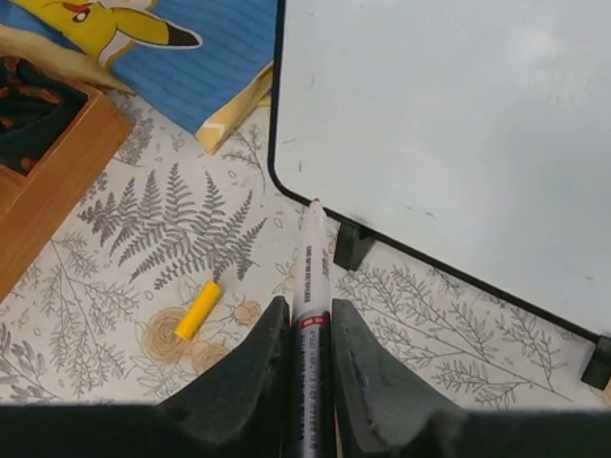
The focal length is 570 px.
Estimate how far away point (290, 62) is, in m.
0.339
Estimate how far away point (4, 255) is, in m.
0.419
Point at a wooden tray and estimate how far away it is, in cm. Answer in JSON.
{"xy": [17, 251], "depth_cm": 42.6}
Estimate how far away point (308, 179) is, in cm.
37.2
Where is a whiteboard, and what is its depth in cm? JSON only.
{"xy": [568, 118], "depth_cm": 26.2}
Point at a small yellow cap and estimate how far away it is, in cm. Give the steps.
Location: (198, 310)
Opposite edges: (181, 337), (217, 284)
Size in pixels = √((217 - 181)² + (337 - 284)²) = 64 px
Physical size ≈ 4.2 cm
Depth = focal length · physical size / size in pixels = 570 · 4.2 / 64 = 37.4 cm
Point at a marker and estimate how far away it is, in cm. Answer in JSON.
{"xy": [311, 268], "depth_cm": 16.4}
